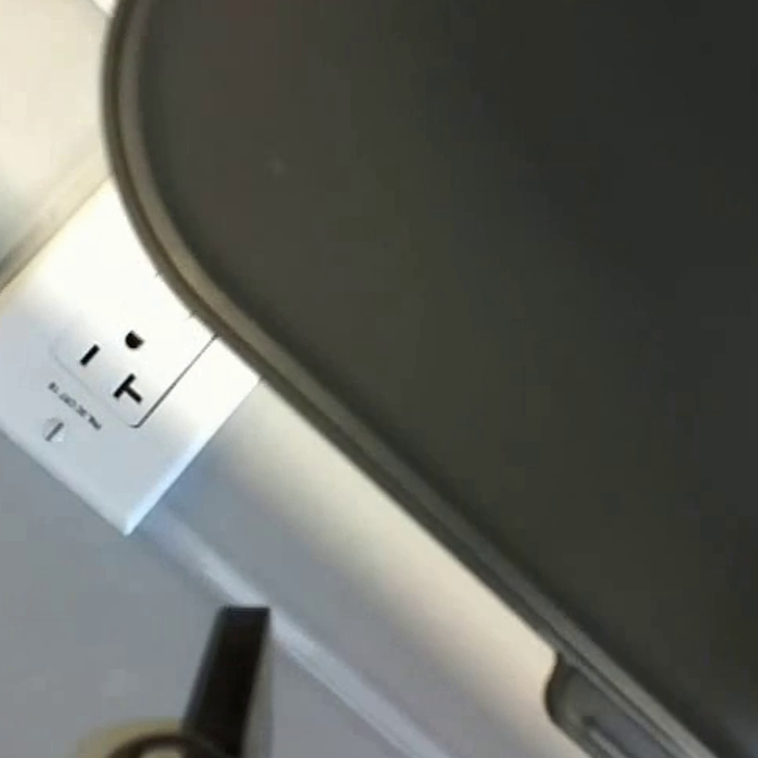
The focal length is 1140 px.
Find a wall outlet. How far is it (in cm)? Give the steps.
Position in the image: (83, 359)
Edges: (19, 275), (203, 441)
Apparent size = sqrt((203 - 19)**2 + (441 - 275)**2) = 248 px
True size ~ 6.8 cm
Distance from the camera = focal length * true size / apparent size = 1140 * 6.8 / 248 = 31.3 cm
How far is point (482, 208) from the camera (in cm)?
15.8
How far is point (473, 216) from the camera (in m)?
0.158
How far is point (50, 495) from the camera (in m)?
0.321
